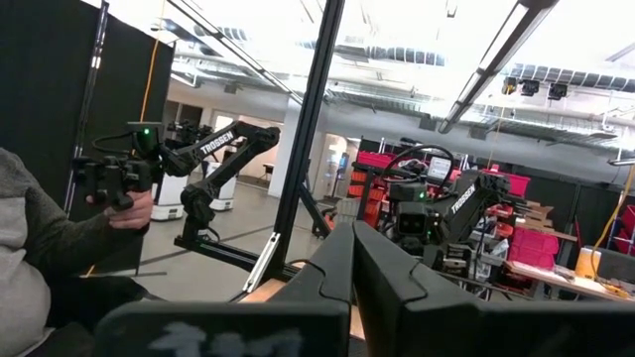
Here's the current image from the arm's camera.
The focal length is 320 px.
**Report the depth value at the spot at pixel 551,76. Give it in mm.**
3369 mm

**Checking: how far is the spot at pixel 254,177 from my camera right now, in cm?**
510.8 cm

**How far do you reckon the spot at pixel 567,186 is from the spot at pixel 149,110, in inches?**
172.9 in

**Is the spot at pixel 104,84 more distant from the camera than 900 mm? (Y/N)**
Y

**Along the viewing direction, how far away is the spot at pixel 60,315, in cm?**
75.7 cm

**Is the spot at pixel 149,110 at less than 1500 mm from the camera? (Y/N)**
N

